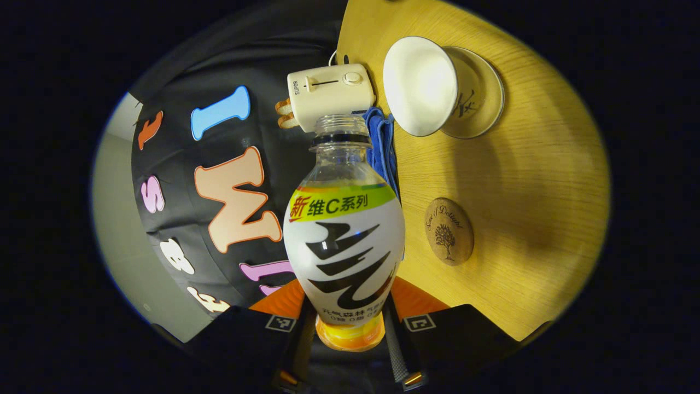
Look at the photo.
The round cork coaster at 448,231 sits 21.2 cm from the camera.
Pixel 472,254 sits 17.1 cm from the camera.
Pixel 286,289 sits 9.8 cm from the camera.
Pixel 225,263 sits 60.0 cm from the camera.
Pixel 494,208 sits 13.1 cm from the camera.
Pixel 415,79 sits 10.9 cm from the camera.
